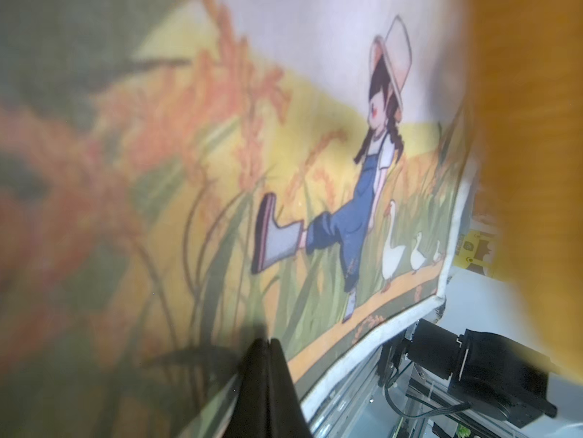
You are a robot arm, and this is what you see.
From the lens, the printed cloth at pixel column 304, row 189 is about 0.092 metres away.
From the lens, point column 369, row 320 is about 0.178 metres away.
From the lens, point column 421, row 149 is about 0.153 metres away.
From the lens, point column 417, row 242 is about 0.199 metres away.
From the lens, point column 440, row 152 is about 0.176 metres away.
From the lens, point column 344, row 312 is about 0.147 metres away.
